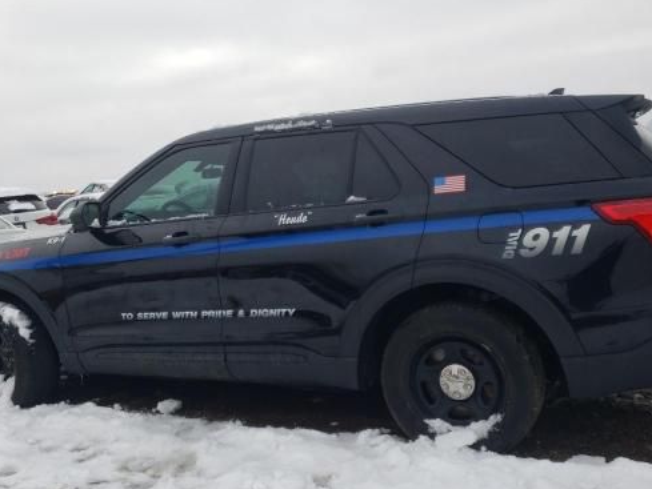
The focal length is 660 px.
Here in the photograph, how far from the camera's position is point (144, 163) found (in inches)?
165

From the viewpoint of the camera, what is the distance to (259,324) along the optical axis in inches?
145

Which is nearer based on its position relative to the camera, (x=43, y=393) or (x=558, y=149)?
(x=558, y=149)

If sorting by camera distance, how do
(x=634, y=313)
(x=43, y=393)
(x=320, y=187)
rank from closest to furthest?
1. (x=634, y=313)
2. (x=320, y=187)
3. (x=43, y=393)

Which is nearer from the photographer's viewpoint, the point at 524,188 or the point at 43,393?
the point at 524,188

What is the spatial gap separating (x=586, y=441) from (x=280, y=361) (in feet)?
5.60

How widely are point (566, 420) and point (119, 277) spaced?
2.83m

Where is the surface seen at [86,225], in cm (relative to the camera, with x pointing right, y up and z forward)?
(-152, 12, 426)

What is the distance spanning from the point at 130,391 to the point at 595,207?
3625 millimetres

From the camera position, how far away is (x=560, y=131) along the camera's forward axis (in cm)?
317

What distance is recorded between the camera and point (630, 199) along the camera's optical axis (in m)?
2.92

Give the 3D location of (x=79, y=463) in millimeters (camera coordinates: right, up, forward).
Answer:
(-1348, -1198, 3621)

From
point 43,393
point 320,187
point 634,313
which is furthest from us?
point 43,393

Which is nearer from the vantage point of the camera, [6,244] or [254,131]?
[254,131]

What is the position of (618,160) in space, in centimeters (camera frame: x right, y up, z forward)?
(137, 39, 304)

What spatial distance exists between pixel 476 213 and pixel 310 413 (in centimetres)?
180

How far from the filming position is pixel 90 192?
61.5 feet

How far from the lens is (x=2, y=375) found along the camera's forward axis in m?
4.80

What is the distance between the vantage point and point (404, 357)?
131 inches

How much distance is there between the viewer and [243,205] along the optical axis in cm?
380

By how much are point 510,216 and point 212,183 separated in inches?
70.1

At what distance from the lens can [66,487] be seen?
3.32 meters

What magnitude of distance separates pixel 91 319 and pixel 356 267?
6.32 ft
